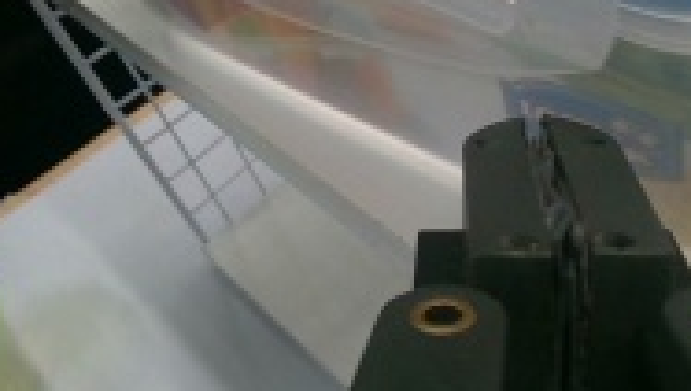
Tell me how far into the scene the point at 97,359 sits, measured from the camera. [centimetres] -> 43.9 cm.
Tell me how far into the scene the point at 293,308 sits, measured from the camera. [centimetres] -> 39.8 cm.
Tell me how far into the scene the point at 90,333 sits, measured from the camera. [centimetres] -> 45.2 cm.
Tell me how far into the scene the point at 205,296 sits, measured from the camera. [centimetres] -> 44.1 cm.
Tell me how far into the scene the point at 112,352 sits, measured from the camera. [centimetres] -> 43.8 cm.
Tell me how far into the scene the point at 448,271 sits, measured from the camera. [centimetres] -> 9.0 cm.
The point at 363,322 — depth (centimetres)? -> 37.9 cm.
